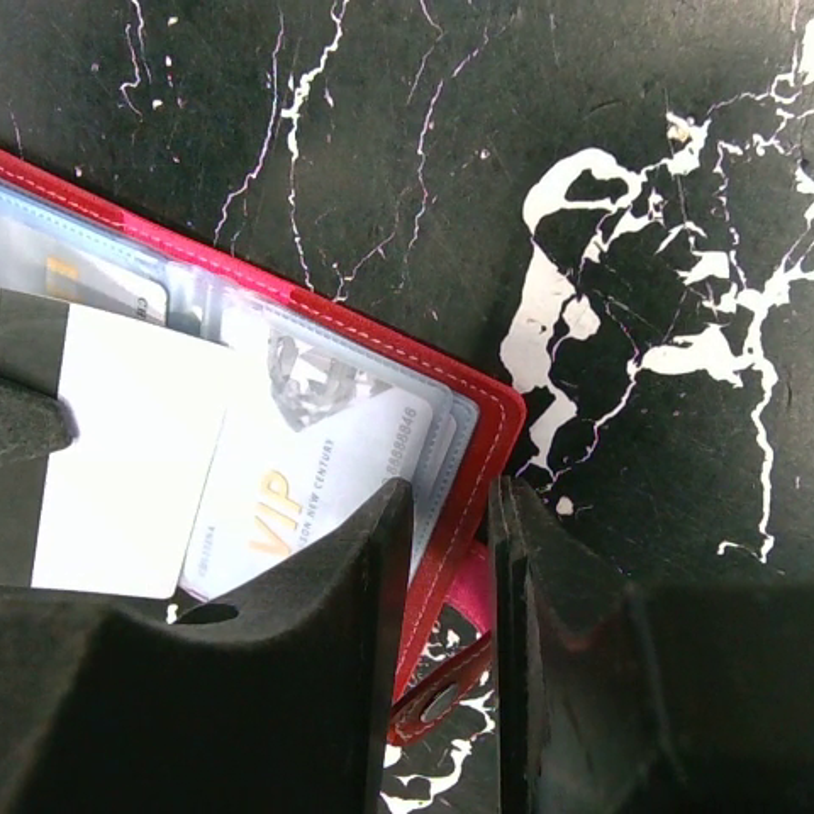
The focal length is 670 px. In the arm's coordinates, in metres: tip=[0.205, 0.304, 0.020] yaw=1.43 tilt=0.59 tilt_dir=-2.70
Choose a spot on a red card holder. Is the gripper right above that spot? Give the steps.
Red card holder: pixel (502, 416)
Where the gripper would land: (449, 488)
Error right in the image ≈ 0.012 m
Error up in the image ≈ 0.018 m
Image right, in the arm's axes = (cos(yaw), sin(yaw)) = (cos(1.43), sin(1.43)) = (0.140, 0.990)
Image up, in the arm's axes = (-sin(yaw), cos(yaw)) = (-0.990, 0.140)
Move = error right × image right + error up × image up = 0.012 × (0.140, 0.990) + 0.018 × (-0.990, 0.140) = (-0.016, 0.014) m
Goal = tip + move = (0.205, 0.304) + (-0.016, 0.014) = (0.189, 0.318) m
Distance to move = √((-0.016)² + 0.014²) = 0.021 m
Lined up (within 0.02 m)? 0.021 ≥ 0.02, so no
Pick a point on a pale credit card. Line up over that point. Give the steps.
Pale credit card: pixel (317, 436)
Where the gripper would land: (449, 488)
Error right in the image ≈ -0.032 m
Error up in the image ≈ 0.009 m
Image right, in the arm's axes = (cos(yaw), sin(yaw)) = (cos(1.43), sin(1.43)) = (0.140, 0.990)
Image up, in the arm's axes = (-sin(yaw), cos(yaw)) = (-0.990, 0.140)
Move = error right × image right + error up × image up = -0.032 × (0.140, 0.990) + 0.009 × (-0.990, 0.140) = (-0.013, -0.030) m
Goal = tip + move = (0.205, 0.304) + (-0.013, -0.030) = (0.192, 0.274) m
Distance to move = √((-0.013)² + (-0.030)²) = 0.033 m
Already lined up (within 0.02 m)? 0.033 ≥ 0.02, so no
